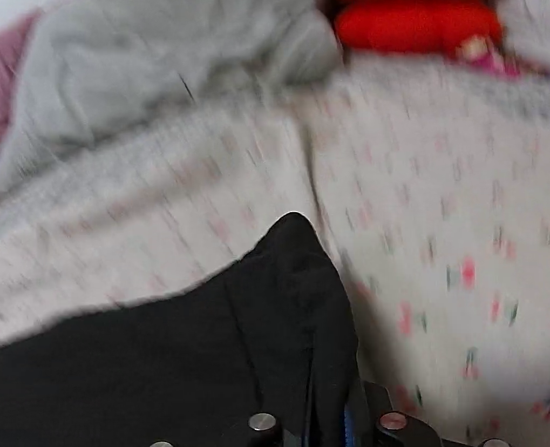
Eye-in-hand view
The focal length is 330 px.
(1) How far off is pixel (510, 208) from whoever took this picture in meters?
Solution: 0.158
(2) Of pixel (127, 138) and pixel (380, 101), which lies nearer to the camera?
Solution: pixel (380, 101)
(3) Quick one: depth of pixel (319, 52) in meters?
Solution: 0.537
